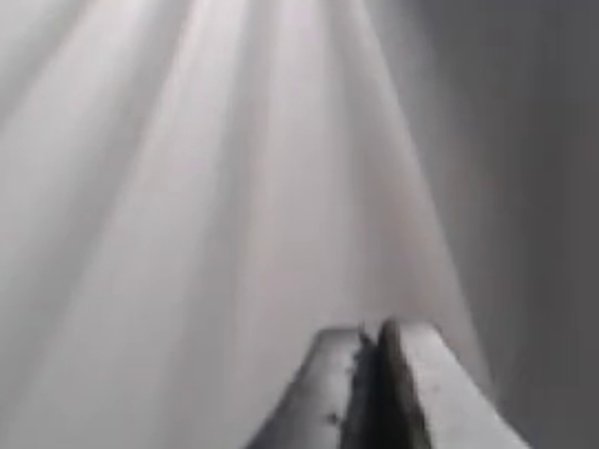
Query: Tell me the distance between the camera and the spot at [264, 71]. In cm, please. Leave out the unit.
Result: 91.1
Query: Give me the depth of the spot at [348, 308]. In cm, please. Leave out the unit.
Result: 92.4
Query: depth of the spot at [553, 436]
In cm, please. Leave out the unit.
Result: 98.8
Query: Let me check the distance from the spot at [264, 71] to the spot at [482, 71]. In cm, please. Leave out the unit.
Result: 20.0
Query: Distance between the spot at [553, 436] and the spot at [246, 213] please
In cm, please. Leave out the unit.
Result: 34.9
Query: How far back from the lens is the spot at [482, 71] (cm)? Leave out the unit.
Result: 96.0
